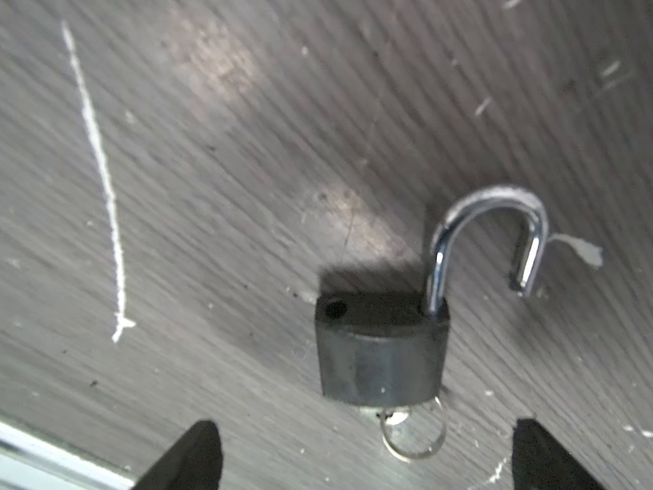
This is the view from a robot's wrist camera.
If a printer prints this photo starting from its top edge, which of the dark grey padlock at (380, 351) or the key at (413, 434) gets printed first?
the dark grey padlock
Reading the photo row by row from the top, which of the dark grey padlock at (380, 351) or the key at (413, 434) would you reach first?
the dark grey padlock
If this scene were split into depth-ordered layers for compositing, would the layer for the key at (413, 434) sit above the layer for the dark grey padlock at (380, 351)?
no
